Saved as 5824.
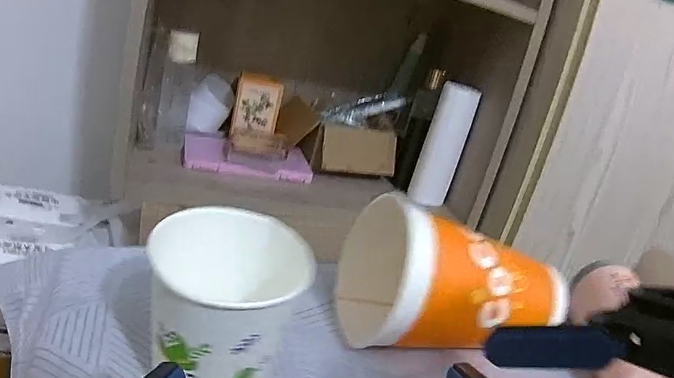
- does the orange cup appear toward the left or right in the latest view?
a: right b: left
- a: right
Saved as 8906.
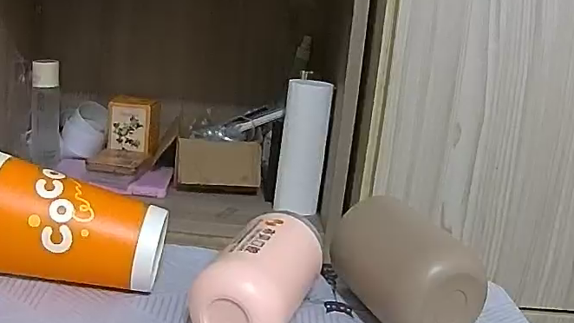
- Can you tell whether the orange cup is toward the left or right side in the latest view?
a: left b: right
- a: left
